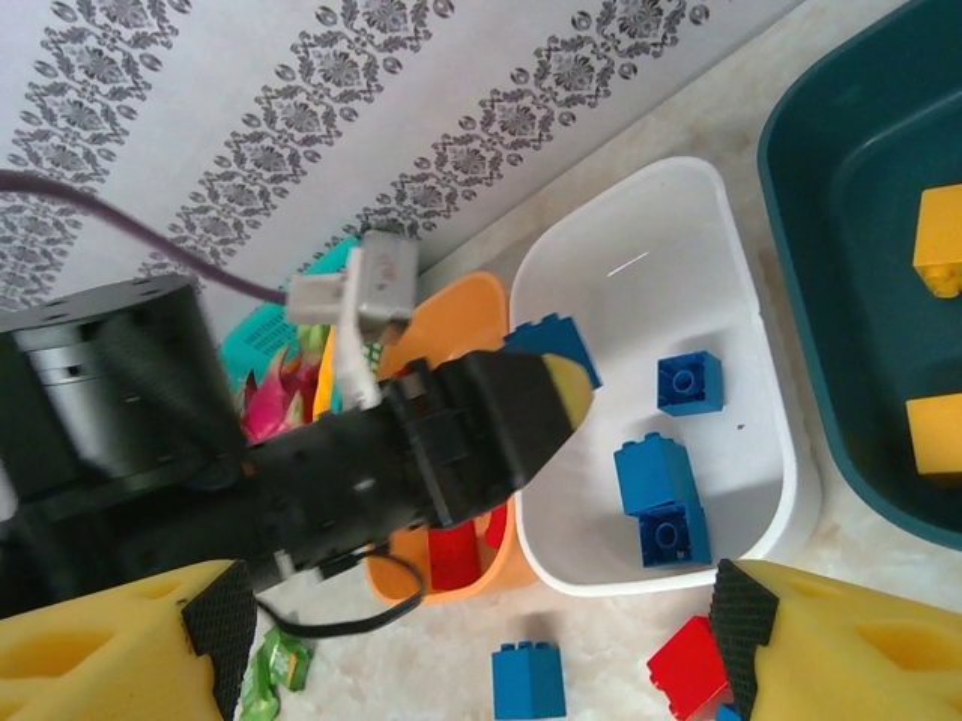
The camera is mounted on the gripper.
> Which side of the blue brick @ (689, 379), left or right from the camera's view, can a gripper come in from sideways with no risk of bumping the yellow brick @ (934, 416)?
left
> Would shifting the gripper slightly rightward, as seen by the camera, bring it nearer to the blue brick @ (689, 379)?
yes
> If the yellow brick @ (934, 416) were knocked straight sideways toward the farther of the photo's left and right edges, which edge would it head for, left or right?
left
